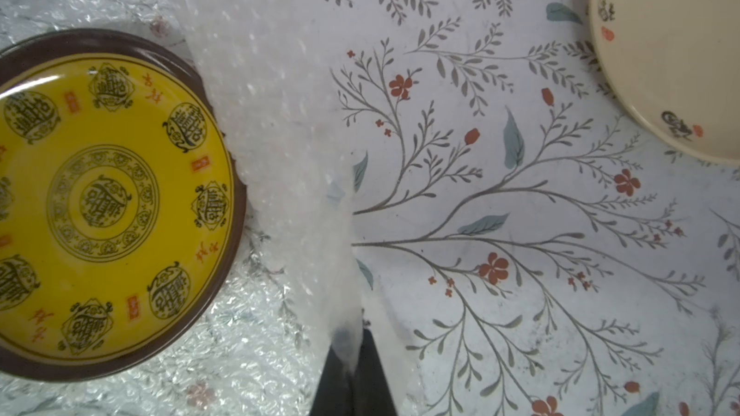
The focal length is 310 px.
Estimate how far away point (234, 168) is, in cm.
15.9
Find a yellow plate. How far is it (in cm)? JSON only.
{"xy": [87, 192], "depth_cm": 16.2}
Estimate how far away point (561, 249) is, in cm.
17.3
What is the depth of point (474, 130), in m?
0.176
